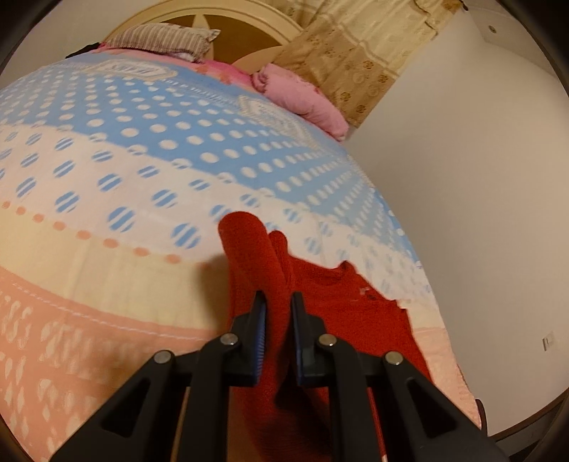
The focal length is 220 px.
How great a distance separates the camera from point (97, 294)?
5.17 inches

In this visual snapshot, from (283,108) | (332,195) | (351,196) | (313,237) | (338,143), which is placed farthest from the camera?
(338,143)

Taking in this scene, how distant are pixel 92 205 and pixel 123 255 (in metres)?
0.07

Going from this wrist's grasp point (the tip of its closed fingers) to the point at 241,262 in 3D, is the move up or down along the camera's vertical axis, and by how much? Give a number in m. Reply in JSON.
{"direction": "up", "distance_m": 0.024}

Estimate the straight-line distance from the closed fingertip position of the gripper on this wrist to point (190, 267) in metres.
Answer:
0.11

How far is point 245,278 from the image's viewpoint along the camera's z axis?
121mm

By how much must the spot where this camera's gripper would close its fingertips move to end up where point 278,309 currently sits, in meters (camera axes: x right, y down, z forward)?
(0.000, -0.001, -0.022)

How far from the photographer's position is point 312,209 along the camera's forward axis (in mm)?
407

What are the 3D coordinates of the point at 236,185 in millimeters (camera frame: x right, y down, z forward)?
(-64, -87, 321)

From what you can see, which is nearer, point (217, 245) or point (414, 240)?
point (217, 245)

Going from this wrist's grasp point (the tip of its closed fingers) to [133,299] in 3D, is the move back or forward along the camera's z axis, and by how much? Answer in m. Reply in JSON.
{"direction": "forward", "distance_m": 0.020}

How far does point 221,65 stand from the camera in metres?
0.93

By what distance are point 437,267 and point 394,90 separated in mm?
1438

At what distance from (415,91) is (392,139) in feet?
1.78

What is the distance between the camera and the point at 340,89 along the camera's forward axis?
1.25m

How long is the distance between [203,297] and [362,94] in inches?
69.03

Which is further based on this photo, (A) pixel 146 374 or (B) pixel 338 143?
(B) pixel 338 143

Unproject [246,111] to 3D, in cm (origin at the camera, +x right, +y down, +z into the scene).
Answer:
(-9.8, -40.8, 58.8)

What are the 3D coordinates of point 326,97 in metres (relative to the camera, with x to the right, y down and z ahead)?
(0.350, -1.042, 1.281)

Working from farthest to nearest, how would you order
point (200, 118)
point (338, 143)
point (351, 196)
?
1. point (338, 143)
2. point (351, 196)
3. point (200, 118)

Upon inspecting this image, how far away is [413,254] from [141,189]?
0.77 m

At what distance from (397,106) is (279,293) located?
2025 millimetres

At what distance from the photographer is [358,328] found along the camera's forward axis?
0.862 feet

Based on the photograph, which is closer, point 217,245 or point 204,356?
point 204,356

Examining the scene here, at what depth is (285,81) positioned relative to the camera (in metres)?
0.91

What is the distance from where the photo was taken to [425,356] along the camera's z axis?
32.8 cm

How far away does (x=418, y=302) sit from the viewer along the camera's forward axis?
0.45 meters
